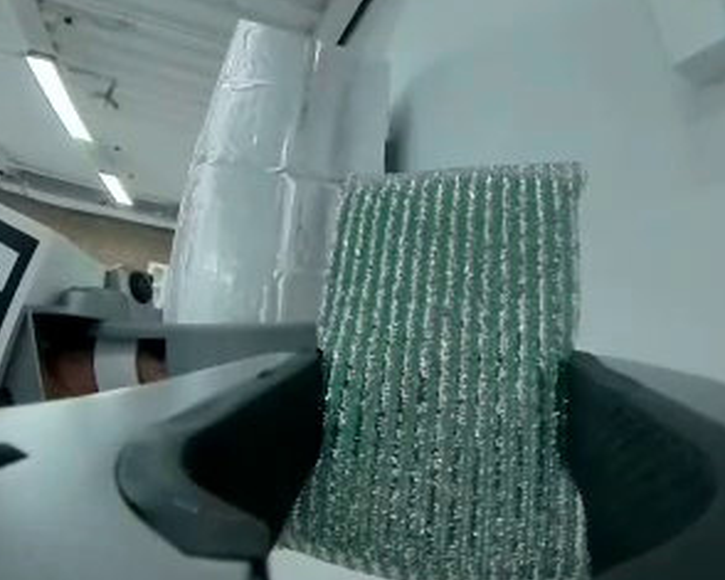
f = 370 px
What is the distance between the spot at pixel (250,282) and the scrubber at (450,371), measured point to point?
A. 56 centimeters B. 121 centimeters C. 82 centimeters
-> A
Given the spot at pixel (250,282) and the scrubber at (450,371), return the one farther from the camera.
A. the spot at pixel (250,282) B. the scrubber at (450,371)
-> A
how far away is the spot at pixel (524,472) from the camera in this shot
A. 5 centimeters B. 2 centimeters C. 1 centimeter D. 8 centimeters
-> D
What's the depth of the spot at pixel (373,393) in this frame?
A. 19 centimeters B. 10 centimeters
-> B
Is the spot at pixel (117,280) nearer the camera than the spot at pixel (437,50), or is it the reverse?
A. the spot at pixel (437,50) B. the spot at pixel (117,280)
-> B
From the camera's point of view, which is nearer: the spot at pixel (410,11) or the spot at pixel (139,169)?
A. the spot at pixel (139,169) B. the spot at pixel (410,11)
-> B
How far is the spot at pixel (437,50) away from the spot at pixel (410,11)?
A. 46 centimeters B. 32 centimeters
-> B
